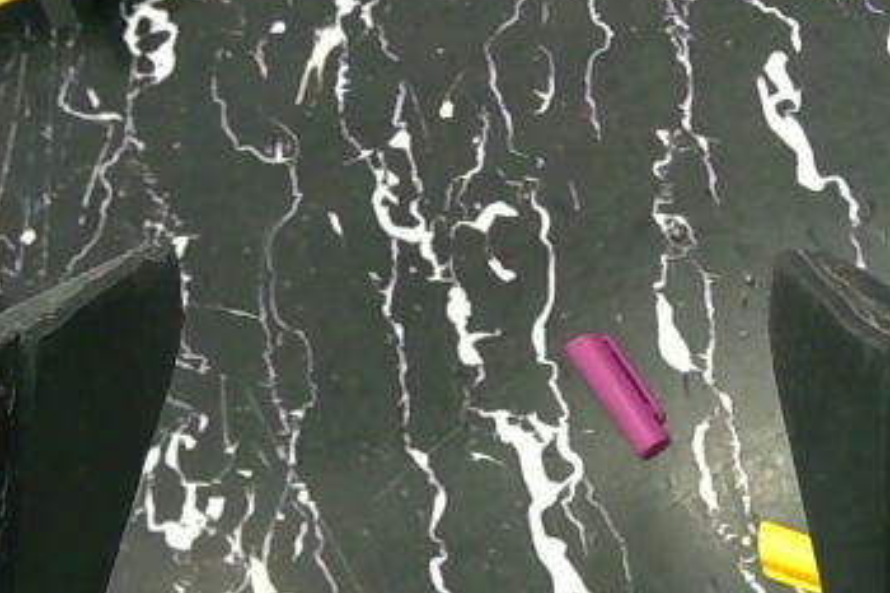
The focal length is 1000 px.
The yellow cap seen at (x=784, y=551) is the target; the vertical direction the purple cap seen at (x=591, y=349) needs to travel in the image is down.
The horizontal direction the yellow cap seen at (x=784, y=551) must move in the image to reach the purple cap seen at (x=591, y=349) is left.
